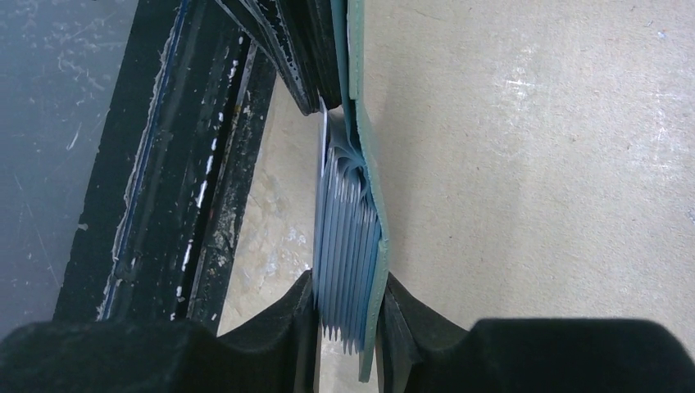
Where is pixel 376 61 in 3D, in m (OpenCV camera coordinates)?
(0.014, -0.087, 0.222)

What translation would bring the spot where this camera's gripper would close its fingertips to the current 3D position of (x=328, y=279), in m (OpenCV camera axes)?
(-0.006, -0.012, -0.036)

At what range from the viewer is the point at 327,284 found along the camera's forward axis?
110 mm

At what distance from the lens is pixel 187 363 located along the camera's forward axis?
3.5cm

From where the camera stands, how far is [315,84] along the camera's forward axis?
5.31 inches

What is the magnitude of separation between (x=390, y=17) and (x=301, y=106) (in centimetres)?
11.8

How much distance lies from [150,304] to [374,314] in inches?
8.34

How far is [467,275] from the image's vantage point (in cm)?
18.9

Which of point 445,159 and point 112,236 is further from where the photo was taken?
point 112,236

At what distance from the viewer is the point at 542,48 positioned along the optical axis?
0.625 feet

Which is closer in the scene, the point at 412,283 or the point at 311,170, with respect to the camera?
the point at 412,283

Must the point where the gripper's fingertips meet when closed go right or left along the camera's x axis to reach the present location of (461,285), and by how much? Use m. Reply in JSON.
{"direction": "right", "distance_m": 0.060}

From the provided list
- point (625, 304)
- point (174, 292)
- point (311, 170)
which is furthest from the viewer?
point (174, 292)

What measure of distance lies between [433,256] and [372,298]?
0.09m

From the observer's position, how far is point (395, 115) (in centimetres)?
21.4

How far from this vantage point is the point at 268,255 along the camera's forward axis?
23.1 centimetres

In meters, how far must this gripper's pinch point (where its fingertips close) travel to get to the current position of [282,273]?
0.09

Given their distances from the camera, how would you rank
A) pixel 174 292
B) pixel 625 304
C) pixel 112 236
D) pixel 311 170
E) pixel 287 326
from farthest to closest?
pixel 112 236 > pixel 174 292 > pixel 311 170 > pixel 625 304 > pixel 287 326

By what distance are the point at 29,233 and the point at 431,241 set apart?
33.5 centimetres

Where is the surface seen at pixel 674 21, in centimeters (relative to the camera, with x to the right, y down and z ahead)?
(15.7, -8.7, 17.2)

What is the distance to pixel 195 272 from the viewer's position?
0.832 ft

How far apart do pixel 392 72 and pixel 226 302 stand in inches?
7.24

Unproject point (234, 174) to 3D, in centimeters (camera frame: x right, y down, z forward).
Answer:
(-8.4, -1.8, 25.1)

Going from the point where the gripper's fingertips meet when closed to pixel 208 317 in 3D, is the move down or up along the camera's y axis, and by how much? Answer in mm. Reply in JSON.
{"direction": "down", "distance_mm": 46}

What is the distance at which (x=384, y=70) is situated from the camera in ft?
0.72

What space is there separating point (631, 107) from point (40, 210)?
16.78 inches

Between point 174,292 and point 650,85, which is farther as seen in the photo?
point 174,292
